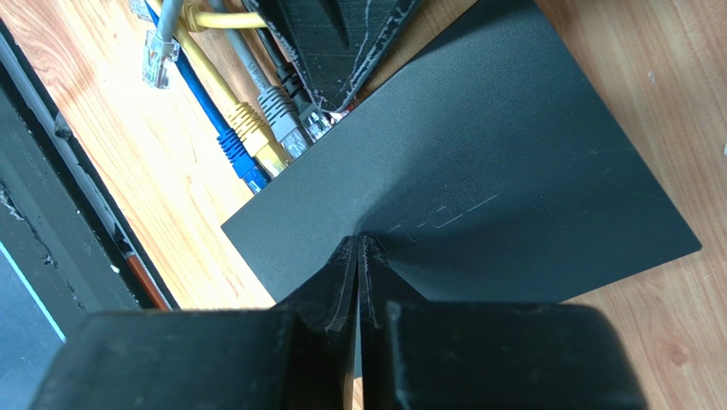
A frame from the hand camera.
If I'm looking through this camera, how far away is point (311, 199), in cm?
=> 15.5
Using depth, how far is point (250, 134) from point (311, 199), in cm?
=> 4.1
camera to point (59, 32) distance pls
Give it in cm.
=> 21.8
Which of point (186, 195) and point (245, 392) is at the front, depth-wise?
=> point (245, 392)
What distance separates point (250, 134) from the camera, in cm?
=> 16.3
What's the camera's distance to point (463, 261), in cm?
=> 14.0
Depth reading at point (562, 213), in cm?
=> 12.2
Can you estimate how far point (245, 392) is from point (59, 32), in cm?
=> 28.0
